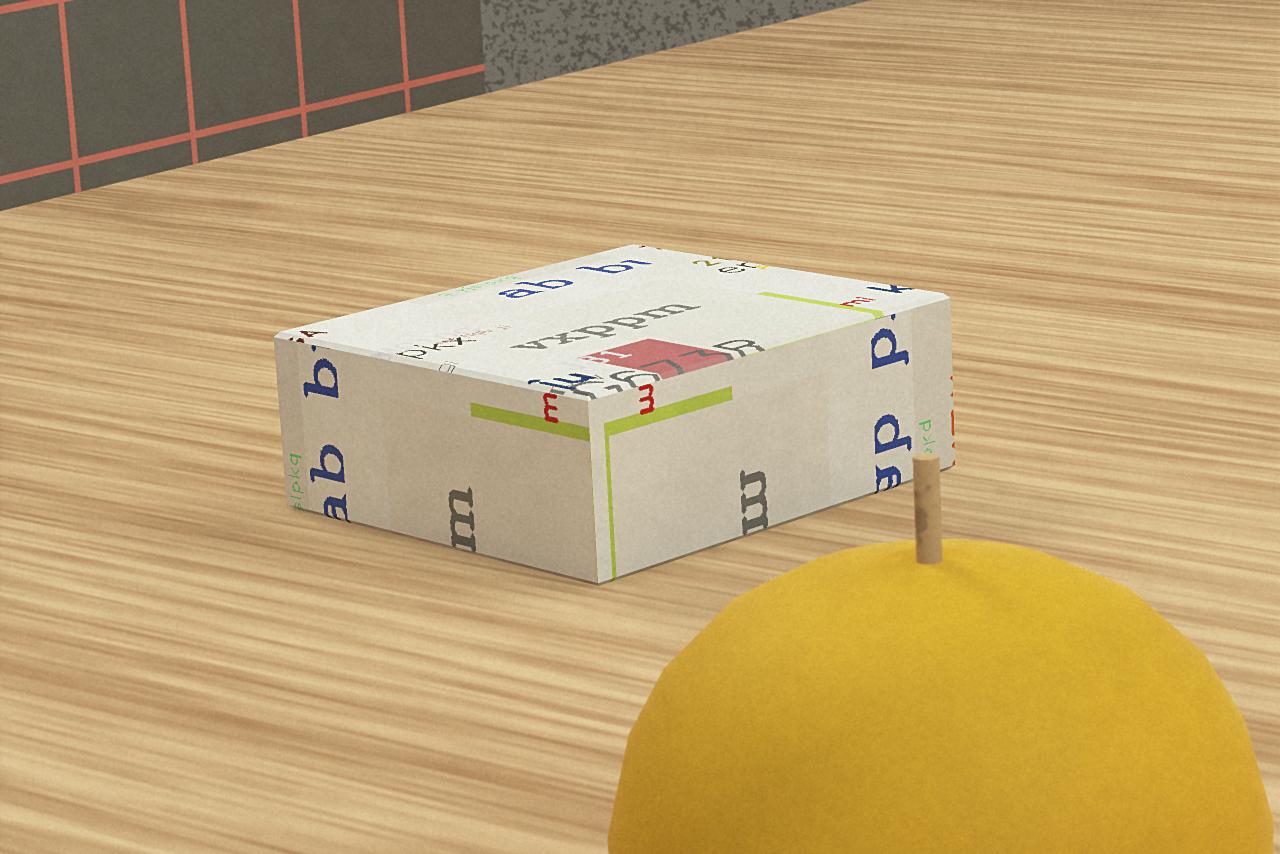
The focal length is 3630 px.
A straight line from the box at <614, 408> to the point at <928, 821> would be 22 cm long.
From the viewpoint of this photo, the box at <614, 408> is 53 cm away.
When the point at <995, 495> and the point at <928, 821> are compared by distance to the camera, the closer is the point at <928, 821>.
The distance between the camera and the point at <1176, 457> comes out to 59 cm.
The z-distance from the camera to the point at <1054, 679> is 32 cm.
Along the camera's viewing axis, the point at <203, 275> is 77 cm out.
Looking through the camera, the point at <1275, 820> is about 43 cm away.
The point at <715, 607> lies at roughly 52 cm from the camera.
